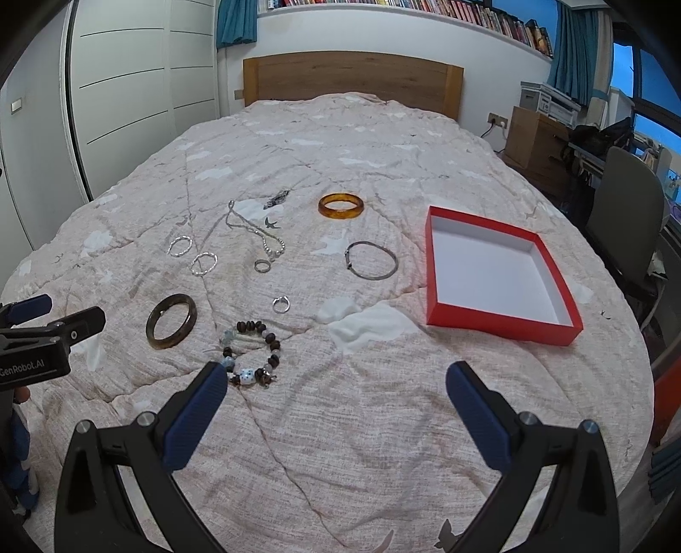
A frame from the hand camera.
| depth reading for the wooden nightstand at (536, 149) | 45.0 inches |
| nearest to cam (the empty red box at (498, 272)|the wooden headboard at (353, 83)) | the empty red box |
| distance from camera to point (230, 451) | 6.4 inches |
| closer one (point (169, 384), point (211, 112)) | point (169, 384) |
| closer to camera (point (258, 109) vs point (515, 370)) | point (515, 370) |
